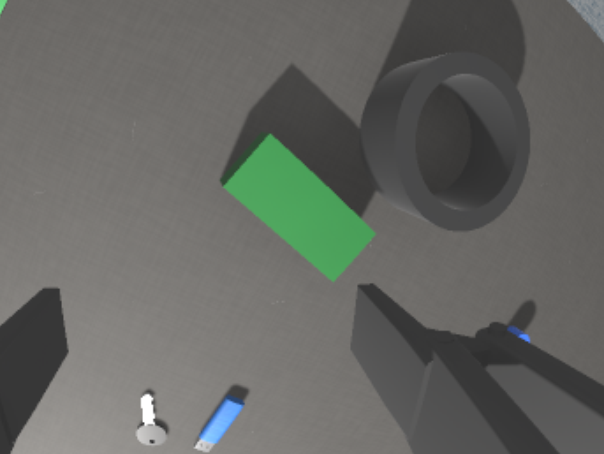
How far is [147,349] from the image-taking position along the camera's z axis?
0.252 m

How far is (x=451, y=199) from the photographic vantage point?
25.8cm

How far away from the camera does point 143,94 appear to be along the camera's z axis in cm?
21.4

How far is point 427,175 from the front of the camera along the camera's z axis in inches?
10.74

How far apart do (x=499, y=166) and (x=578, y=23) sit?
186mm

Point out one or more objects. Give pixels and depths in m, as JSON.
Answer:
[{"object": "block", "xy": [296, 205], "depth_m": 0.225}, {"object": "USB stick", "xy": [219, 423], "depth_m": 0.272}, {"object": "key", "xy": [150, 428], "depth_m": 0.265}]

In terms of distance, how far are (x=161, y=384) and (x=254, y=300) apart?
89 millimetres

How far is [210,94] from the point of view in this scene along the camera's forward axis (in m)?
0.224

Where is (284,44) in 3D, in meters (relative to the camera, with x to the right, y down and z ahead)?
(-0.007, -0.106, 0.229)

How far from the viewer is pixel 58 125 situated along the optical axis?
20.5cm

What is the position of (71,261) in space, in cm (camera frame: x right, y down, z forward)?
(-13.9, 2.3, 22.6)

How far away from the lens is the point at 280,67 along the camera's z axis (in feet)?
0.759

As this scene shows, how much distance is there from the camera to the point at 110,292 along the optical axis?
0.237 metres
